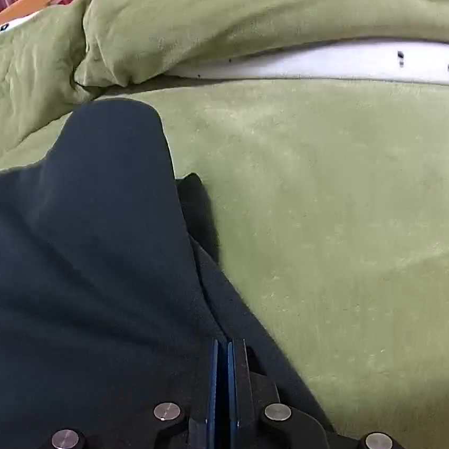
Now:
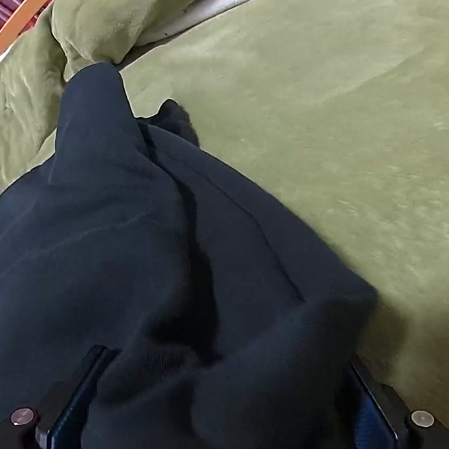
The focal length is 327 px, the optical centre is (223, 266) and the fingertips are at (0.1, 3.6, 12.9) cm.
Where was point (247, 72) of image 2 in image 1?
[293, 181]
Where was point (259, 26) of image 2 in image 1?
[312, 123]
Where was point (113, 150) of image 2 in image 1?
[137, 222]
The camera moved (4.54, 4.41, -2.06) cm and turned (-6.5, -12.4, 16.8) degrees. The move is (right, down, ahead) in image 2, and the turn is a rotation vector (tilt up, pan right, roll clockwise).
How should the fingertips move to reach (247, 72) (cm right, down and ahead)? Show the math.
Same point in image 1: (293, 181)
Lens distortion: large, but it mostly cancels out here
Corrected for the turn = (293, 181) rotated by (6.5, 12.4, -16.8) degrees = (338, 103)
Parallax in x = 338 − 247 = 91 px
Pixels from centre = 338 − 223 = 115 px
Depth = (focal length × move right − pixels from centre × move ahead) ÷ parallax = (327 × 4.54 − 115 × (-2.06)) ÷ 91 = (1484.58 − (-236.9)) ÷ 91 = 1721.48 ÷ 91 = 18.9 cm
Right of the camera ≈ 1.6 cm
Down from the camera ≈ -12.9 cm
Offset = (right, down, depth) − fingertips = (1.6, -12.9, 18.9) − (0.1, 3.6, 12.9) = (1.5, -16.5, 6.0) cm
Between the fingers? no
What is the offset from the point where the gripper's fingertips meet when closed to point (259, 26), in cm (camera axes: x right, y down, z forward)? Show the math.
Same point in image 1: (312, 123)
Lens distortion: large, but it mostly cancels out here
Corrected for the turn = (312, 123) rotated by (6.5, 12.4, -16.8) degrees = (342, 29)
Parallax in x = 342 − 259 = 83 px
Pixels from centre = 342 − 223 = 119 px
Depth = (focal length × move right − pixels from centre × move ahead) ÷ parallax = (327 × 4.54 − 119 × (-2.06)) ÷ 83 = (1484.58 − (-245.14)) ÷ 83 = 1729.72 ÷ 83 = 20.8 cm
Right of the camera ≈ 2.9 cm
Down from the camera ≈ -19.2 cm
Offset = (right, down, depth) − fingertips = (2.9, -19.2, 20.8) − (0.1, 3.6, 12.9) = (2.8, -22.8, 7.9) cm
Between the fingers? no
